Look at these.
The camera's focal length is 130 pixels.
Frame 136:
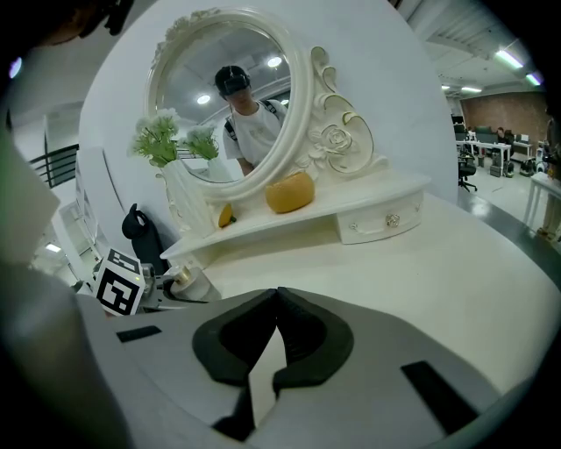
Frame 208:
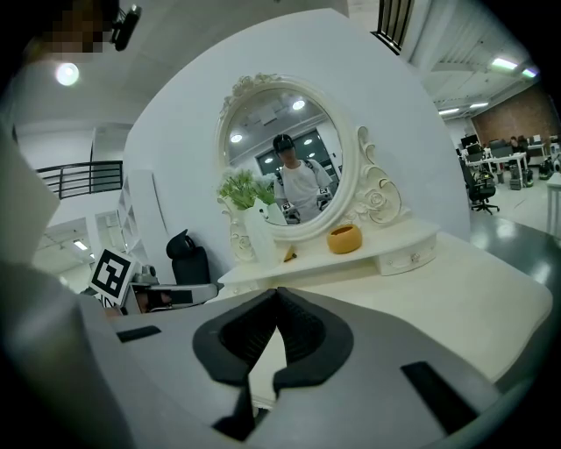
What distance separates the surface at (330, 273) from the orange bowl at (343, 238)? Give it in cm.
16.1
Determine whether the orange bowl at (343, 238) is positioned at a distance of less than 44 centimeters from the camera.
Yes.
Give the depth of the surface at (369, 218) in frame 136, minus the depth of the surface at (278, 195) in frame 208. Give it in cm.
-35.0
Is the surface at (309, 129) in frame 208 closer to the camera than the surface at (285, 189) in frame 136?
No.
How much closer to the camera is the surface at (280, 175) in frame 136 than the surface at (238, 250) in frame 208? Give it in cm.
25.2
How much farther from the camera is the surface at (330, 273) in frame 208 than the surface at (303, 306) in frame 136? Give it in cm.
34.1
